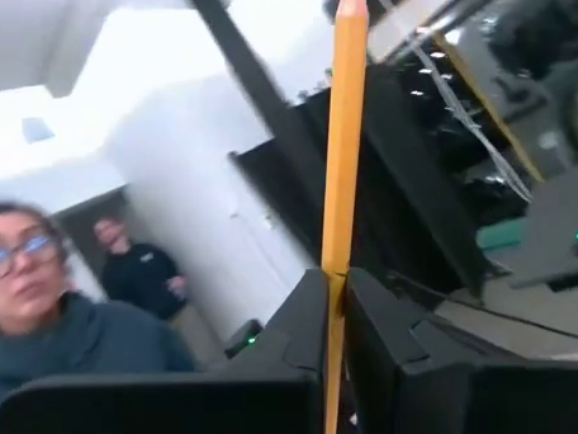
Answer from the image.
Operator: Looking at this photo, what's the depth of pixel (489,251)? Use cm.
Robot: Close to 310.6 centimeters.
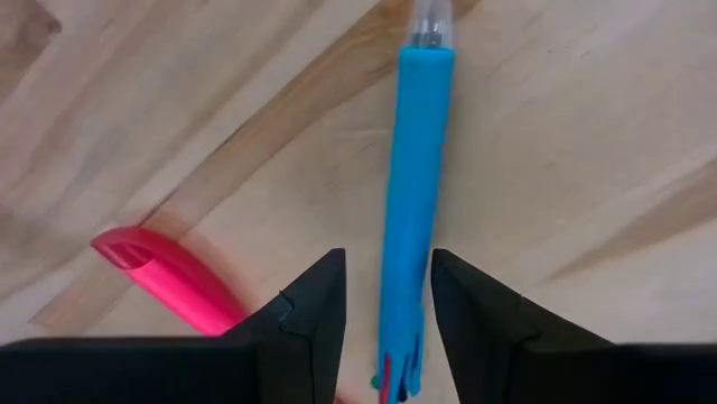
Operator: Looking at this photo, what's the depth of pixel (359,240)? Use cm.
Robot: Close to 11.5 centimeters.
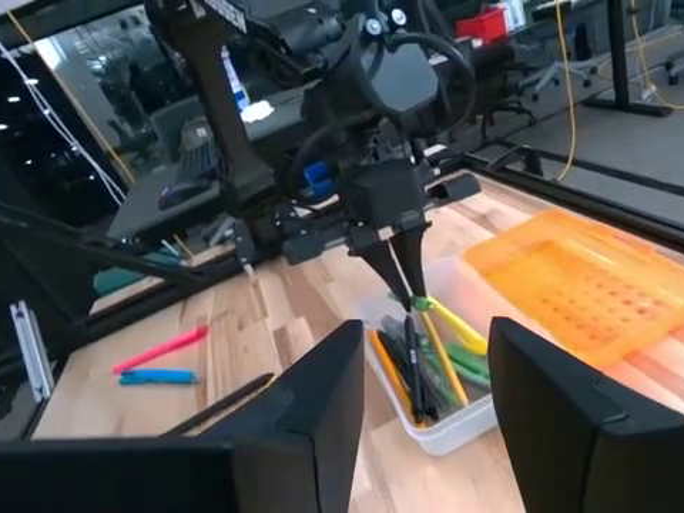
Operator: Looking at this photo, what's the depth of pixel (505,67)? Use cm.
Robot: Close to 354.7 centimeters.
